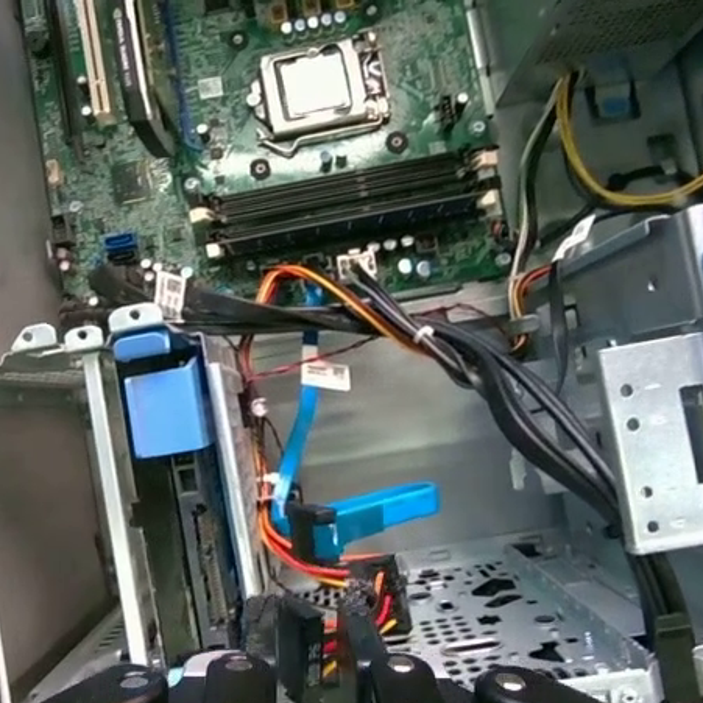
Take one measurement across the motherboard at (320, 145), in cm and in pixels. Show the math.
True span ~ 24.6 cm
Opposite edges: (44, 150), (495, 143)
Span in pixels = sqrt((495 - 44)**2 + (150 - 143)**2) = 451 px
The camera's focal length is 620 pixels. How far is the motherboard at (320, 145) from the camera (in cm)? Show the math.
Depth = focal length * true span / span in pixels = 620 * 24.6 / 451 = 33.8 cm
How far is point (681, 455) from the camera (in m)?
0.18
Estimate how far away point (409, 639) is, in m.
0.25
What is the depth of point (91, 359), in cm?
19.9
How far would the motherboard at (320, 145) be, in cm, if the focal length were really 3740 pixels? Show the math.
Depth = focal length * true span / span in pixels = 3740 * 24.6 / 451 = 204.0 cm
